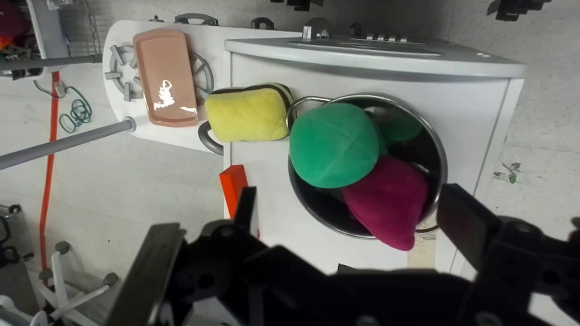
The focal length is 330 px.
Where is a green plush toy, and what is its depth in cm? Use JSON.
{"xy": [333, 134], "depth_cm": 21.5}
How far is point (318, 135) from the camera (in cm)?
21.9
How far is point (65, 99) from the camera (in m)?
1.535
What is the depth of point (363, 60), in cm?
25.4
